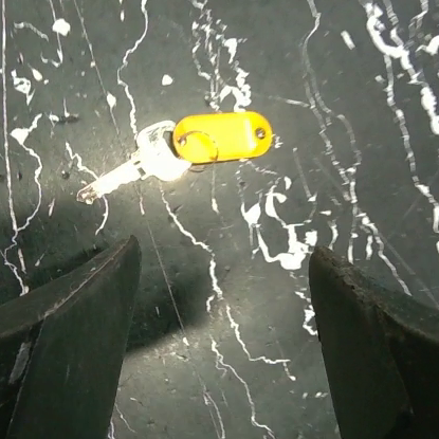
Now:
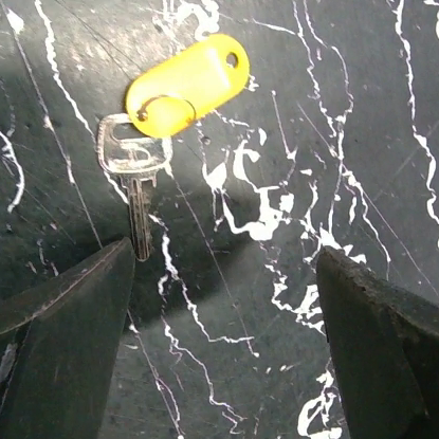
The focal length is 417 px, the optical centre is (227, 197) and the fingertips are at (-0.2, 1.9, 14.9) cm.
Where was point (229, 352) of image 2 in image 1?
[267, 373]
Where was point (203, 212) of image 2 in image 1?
[242, 242]
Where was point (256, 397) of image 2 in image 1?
[295, 423]
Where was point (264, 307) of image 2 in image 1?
[297, 331]
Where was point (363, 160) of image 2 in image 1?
[374, 204]
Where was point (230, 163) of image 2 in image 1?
[262, 203]
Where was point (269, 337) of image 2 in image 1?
[303, 362]
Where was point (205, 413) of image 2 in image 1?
[248, 434]
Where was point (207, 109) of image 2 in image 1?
[240, 156]
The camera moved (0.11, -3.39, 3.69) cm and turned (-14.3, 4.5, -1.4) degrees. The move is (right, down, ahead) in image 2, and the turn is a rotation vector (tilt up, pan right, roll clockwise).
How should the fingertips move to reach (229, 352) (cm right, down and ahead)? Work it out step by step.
In image 1: (267, 373)
Lens distortion: small
Corrected for the turn = (267, 373) rotated by (14.3, -4.5, 1.4) degrees = (230, 260)
Shift in y = 260 - 352 = -92 px
Pixels from centre = 260 - 197 = 63 px
Depth = (focal length · move down - pixels from centre · move ahead) / shift = (417 · (-3.39) - 63 · 3.69) / (-92) = (-1413.63 - 232.47) / (-92) = -1646.1 / (-92) = 17.9 cm
Right of the camera = (x - centre x) · depth / focal length = (229 - 227) · 17.9 / 417 = 0.1 cm
Down from the camera = (y - centre y) · depth / focal length = (352 - 197) · 17.9 / 417 = 6.7 cm
From the fingertips = (right, down, depth) - fingertips = (0.1, 6.7, 17.9) - (-0.2, 1.9, 14.9) = (0.3, 4.8, 3.0) cm
Is that point where the fingertips would close? no
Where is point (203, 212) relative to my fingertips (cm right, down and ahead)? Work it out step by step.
In image 1: (242, 242)
Lens distortion: small
Corrected for the turn = (242, 242) rotated by (14.3, -4.5, 1.4) degrees = (209, 137)
Shift in y = 137 - 212 = -75 px
Pixels from centre = 137 - 197 = -60 px
Depth = (focal length · move down - pixels from centre · move ahead) / shift = (417 · (-3.39) - (-60) · 3.69) / (-75) = (-1413.63 - (-221.4)) / (-75) = -1192.23 / (-75) = 15.9 cm
Right of the camera = (x - centre x) · depth / focal length = (203 - 227) · 15.9 / 417 = -0.9 cm
Down from the camera = (y - centre y) · depth / focal length = (212 - 197) · 15.9 / 417 = 0.6 cm
From the fingertips = (right, down, depth) - fingertips = (-0.9, 0.6, 15.9) - (-0.2, 1.9, 14.9) = (-0.7, -1.3, 1.0) cm
Is that point where the fingertips would close? no
